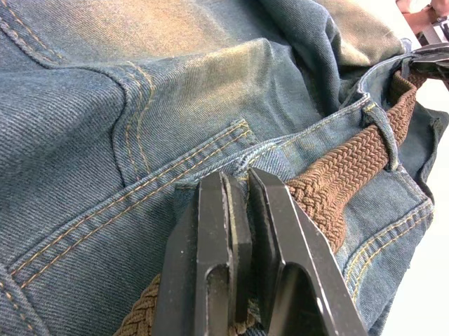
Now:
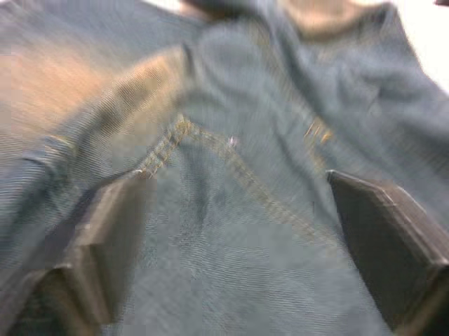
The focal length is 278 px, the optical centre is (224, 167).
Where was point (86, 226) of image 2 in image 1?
on the gripper
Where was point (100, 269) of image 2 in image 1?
on the gripper
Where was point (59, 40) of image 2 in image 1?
out of view
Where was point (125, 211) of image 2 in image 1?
on the gripper
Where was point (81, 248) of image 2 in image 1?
on the gripper
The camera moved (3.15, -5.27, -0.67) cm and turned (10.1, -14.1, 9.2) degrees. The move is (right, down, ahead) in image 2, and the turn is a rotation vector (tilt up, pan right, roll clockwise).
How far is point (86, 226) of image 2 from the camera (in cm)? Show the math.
Same point in image 1: it moves with the camera, so can't triangulate
Estimated depth ≈ 6.2 cm
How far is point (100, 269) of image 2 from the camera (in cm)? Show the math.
Same point in image 1: it moves with the camera, so can't triangulate
Estimated depth ≈ 6.3 cm
